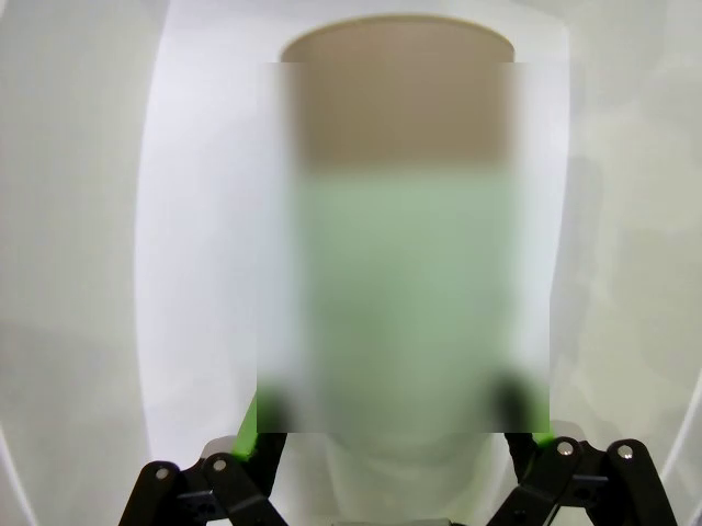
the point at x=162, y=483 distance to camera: 8.0 cm.
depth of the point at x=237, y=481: 8.5 cm.
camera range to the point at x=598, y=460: 8.2 cm.
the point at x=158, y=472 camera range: 8.5 cm.
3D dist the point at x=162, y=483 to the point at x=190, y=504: 1.0 cm.
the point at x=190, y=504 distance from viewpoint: 8.5 cm.
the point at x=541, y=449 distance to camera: 9.0 cm.
